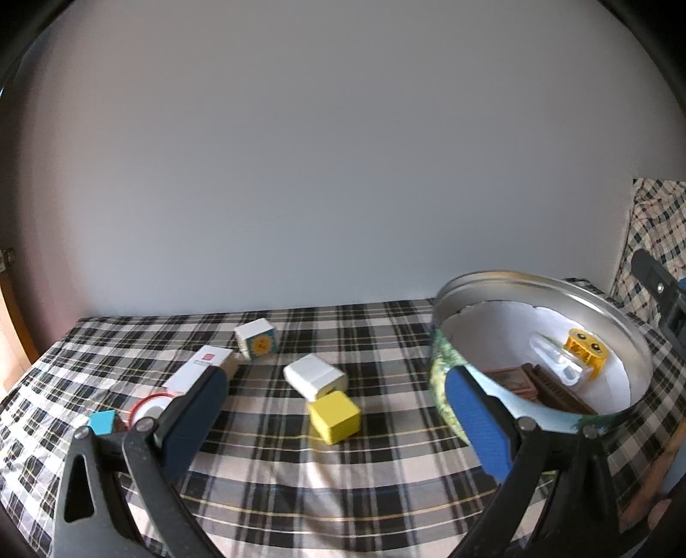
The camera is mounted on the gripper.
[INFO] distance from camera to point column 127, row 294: 37 centimeters.
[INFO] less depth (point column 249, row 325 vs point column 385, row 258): Point column 249, row 325.
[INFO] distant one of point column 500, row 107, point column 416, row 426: Point column 500, row 107.
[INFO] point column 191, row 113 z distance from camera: 26 centimeters.
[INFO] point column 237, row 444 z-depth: 17 centimeters.
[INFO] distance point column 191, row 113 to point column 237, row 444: 40 centimeters.
